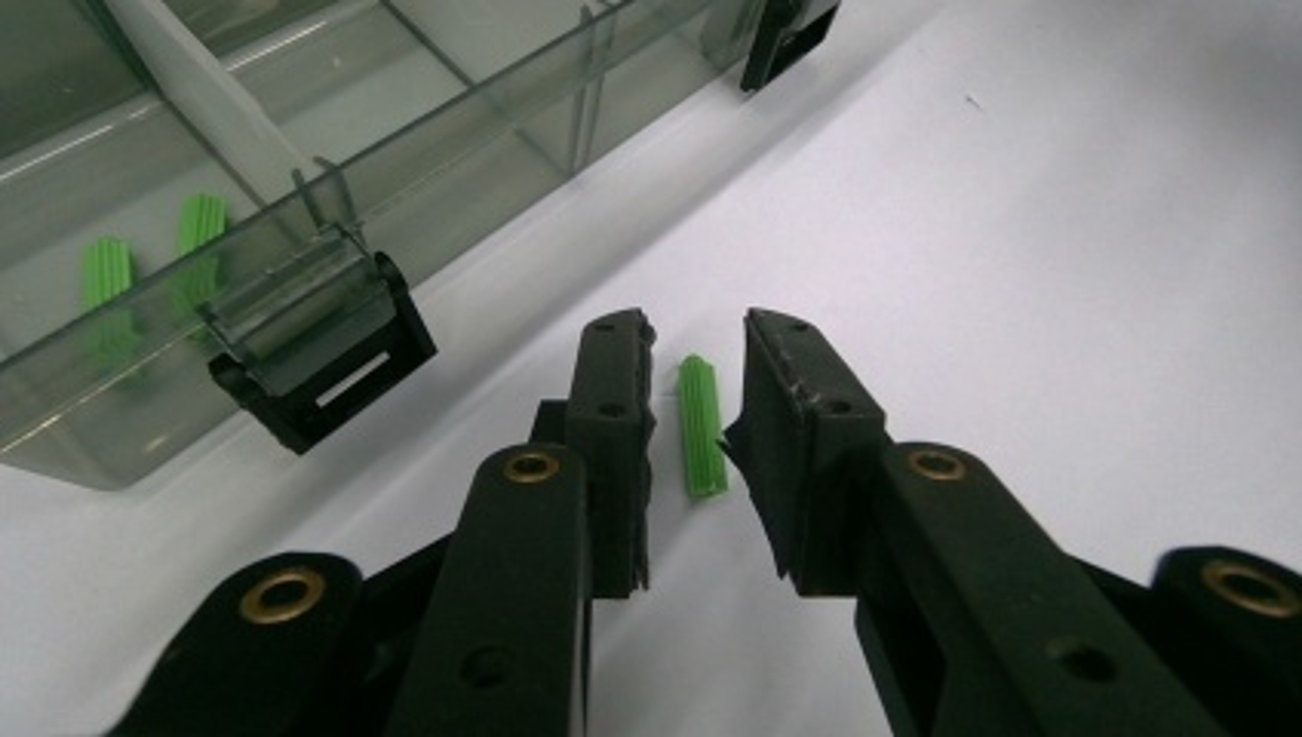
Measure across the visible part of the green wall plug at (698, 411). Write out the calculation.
True span ~ 2.6 cm
Opposite edges: (692, 354), (708, 494)
Apparent span = sqrt((708 - 692)**2 + (494 - 354)**2) = 141 px
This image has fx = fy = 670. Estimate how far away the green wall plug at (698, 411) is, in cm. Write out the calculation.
Depth = focal length * true span / apparent span = 670 * 2.6 / 141 = 12.4 cm
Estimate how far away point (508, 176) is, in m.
0.113
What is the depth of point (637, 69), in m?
0.120
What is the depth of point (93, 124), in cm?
12.1
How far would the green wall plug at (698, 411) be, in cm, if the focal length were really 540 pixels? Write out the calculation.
Depth = focal length * true span / apparent span = 540 * 2.6 / 141 = 10.0 cm
